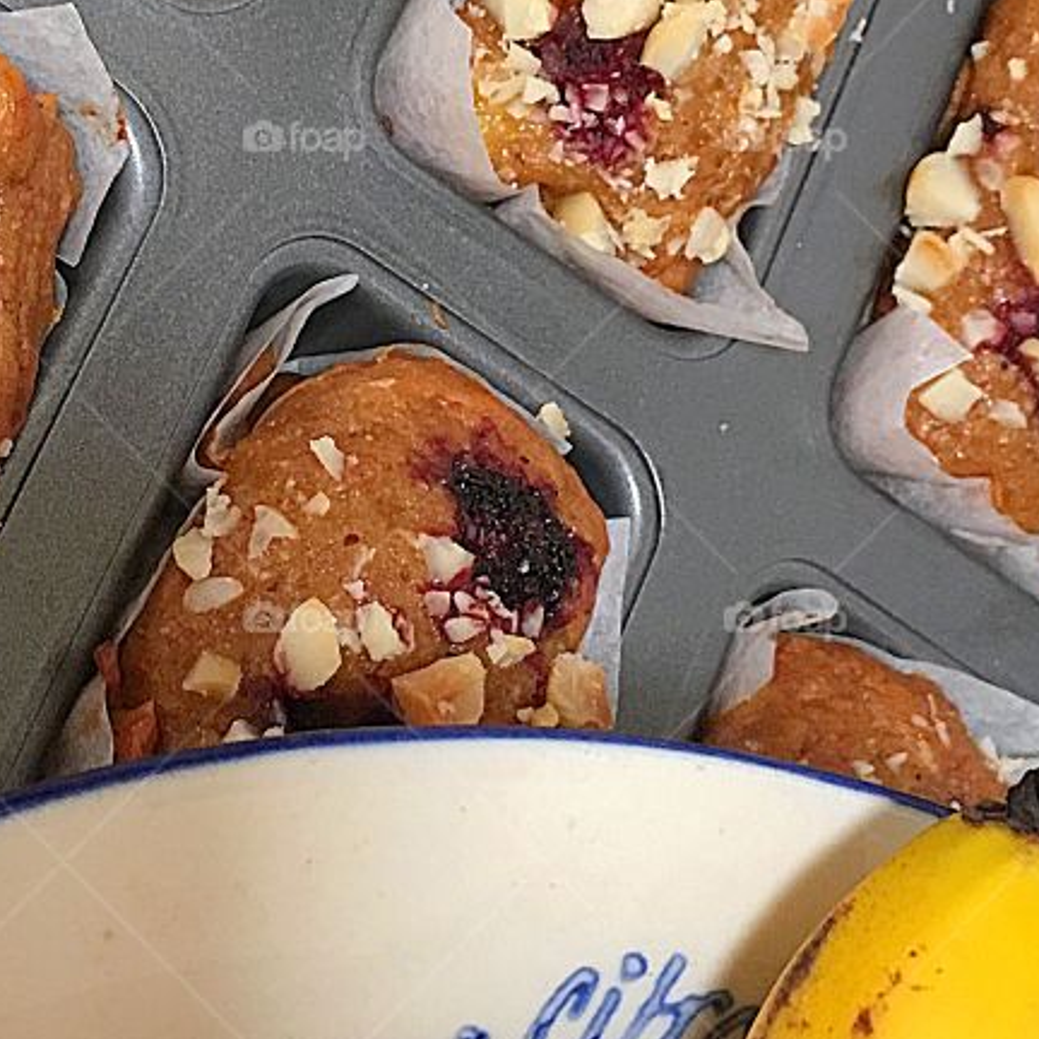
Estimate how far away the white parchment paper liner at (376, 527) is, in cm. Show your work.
Opposite edges: (66, 714), (613, 714)
True span: about 6.9 cm
Span in the image = 613 - 66 = 547 px
Focal length: about 2790 px
Depth = focal length * true span / span in the image = 2790 * 6.9 / 547 = 35.2 cm
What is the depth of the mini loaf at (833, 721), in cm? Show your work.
Opposite edges: (712, 709), (1008, 786)
True span: about 4.0 cm
Span in the image = sqrt((1008 - 712)^2 + (786 - 709)^2) = 306 px
Depth = focal length * true span / span in the image = 2790 * 4.0 / 306 = 36.5 cm
